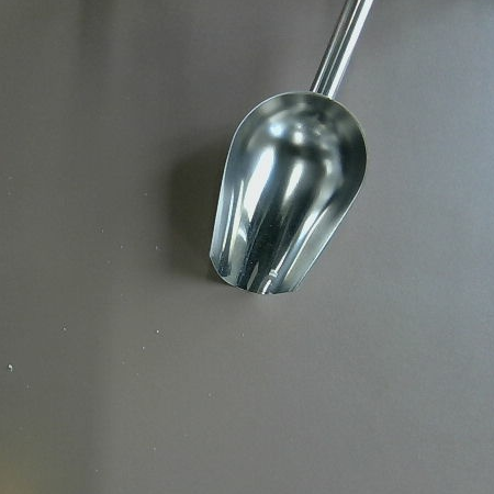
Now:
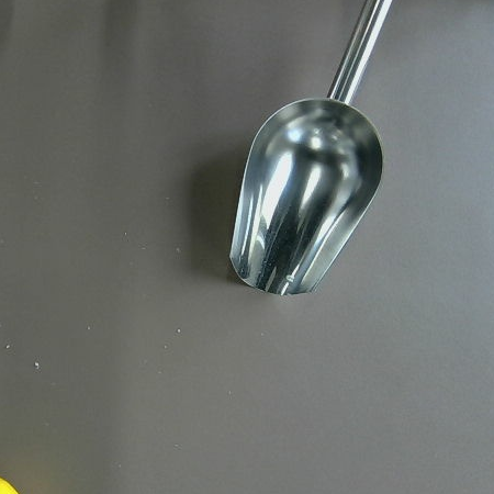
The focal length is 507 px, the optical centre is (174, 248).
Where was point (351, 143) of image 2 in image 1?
[335, 138]
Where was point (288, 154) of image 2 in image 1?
[270, 149]
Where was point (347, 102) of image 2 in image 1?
[330, 96]
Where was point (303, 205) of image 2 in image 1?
[285, 202]
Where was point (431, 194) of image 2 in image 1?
[416, 191]
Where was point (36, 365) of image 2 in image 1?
[10, 367]
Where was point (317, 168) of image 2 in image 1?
[300, 164]
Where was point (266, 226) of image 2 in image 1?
[247, 224]
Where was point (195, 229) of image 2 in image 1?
[175, 227]
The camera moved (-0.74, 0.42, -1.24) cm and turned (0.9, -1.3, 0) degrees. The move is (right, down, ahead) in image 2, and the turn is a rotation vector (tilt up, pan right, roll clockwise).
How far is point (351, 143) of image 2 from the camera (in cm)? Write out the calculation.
Same point in image 1: (335, 138)
Lens distortion: small
Without the rotation = (335, 138) rotated by (-0.9, 1.3, 0) degrees = (347, 146)
Disparity in x = 347 − 351 = -4 px, too small to triangulate
Estimated depth ≈ 38.2 cm
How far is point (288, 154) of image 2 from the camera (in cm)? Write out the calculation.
Same point in image 1: (270, 149)
Lens distortion: small
Without the rotation = (270, 149) rotated by (-0.9, 1.3, 0) degrees = (282, 157)
Disparity in x = 282 − 288 = -6 px, too small to triangulate
Estimated depth ≈ 39.3 cm
